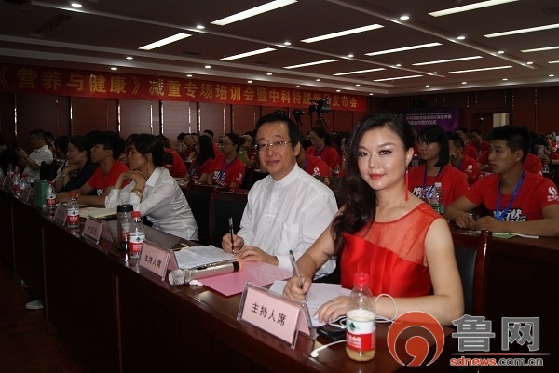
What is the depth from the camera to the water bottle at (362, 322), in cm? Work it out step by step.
Edge pixels: (360, 272), (360, 361)
True size parallel to the image plane ≈ 19.4 cm
Size in pixels = 361 - 272 = 89 px
Focal length ≈ 420 px
Distance from the camera = focal length × true size / size in pixels = 420 × 19.4 / 89 = 91.6 cm
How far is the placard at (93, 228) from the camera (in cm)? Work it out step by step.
Edge pixels: (95, 218), (89, 238)
True size parallel to the image plane ≈ 9.9 cm
Size in pixels = √((95 - 89)² + (238 - 218)²) = 21 px
Distance from the camera = focal length × true size / size in pixels = 420 × 9.9 / 21 = 198.0 cm
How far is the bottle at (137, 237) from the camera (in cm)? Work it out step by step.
Edge pixels: (138, 211), (134, 258)
True size parallel to the image plane ≈ 18.4 cm
Size in pixels = √((138 - 134)² + (258 - 211)²) = 47 px
Distance from the camera = focal length × true size / size in pixels = 420 × 18.4 / 47 = 164.4 cm
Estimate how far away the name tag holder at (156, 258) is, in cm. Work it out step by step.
Edge pixels: (169, 250), (161, 280)
True size parallel to the image plane ≈ 10.7 cm
Size in pixels = √((169 - 161)² + (280 - 250)²) = 31 px
Distance from the camera = focal length × true size / size in pixels = 420 × 10.7 / 31 = 145.0 cm
